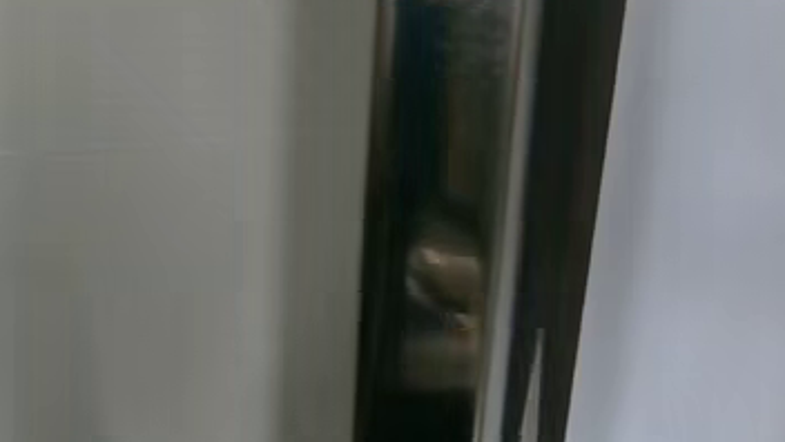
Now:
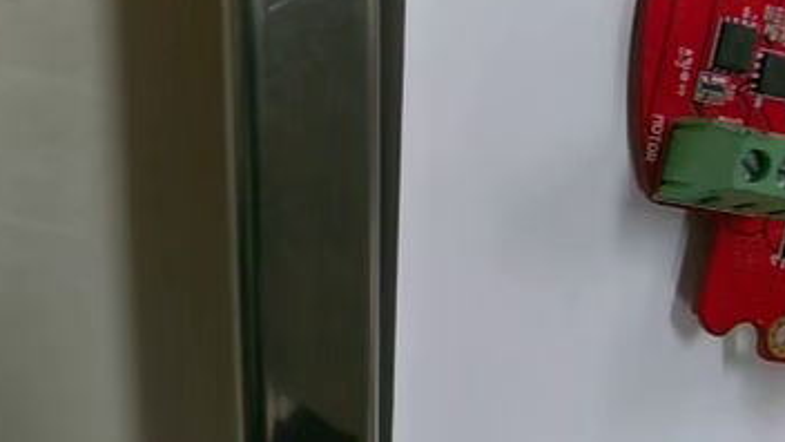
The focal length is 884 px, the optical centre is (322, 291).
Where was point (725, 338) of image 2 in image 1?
out of view
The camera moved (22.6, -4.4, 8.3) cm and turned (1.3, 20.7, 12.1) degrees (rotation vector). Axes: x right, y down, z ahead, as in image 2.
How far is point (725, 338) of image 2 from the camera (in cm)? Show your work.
Match in image 1: out of view, so can't triangulate
Depth by eye ≈ 13.3 cm
